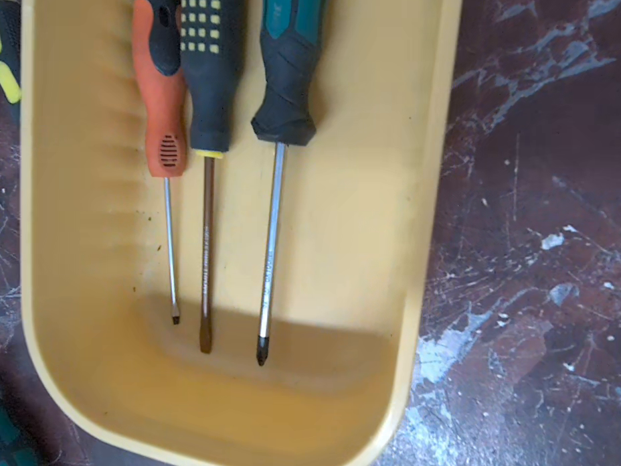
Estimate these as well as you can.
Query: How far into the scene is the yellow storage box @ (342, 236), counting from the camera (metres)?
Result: 0.219 m
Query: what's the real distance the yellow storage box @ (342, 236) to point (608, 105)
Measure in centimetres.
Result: 12.6 cm
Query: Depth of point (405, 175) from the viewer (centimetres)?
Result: 20.7 cm
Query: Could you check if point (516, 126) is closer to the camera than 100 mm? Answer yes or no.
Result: no
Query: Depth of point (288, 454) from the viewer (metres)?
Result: 0.183 m
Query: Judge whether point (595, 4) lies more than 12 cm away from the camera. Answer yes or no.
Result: yes
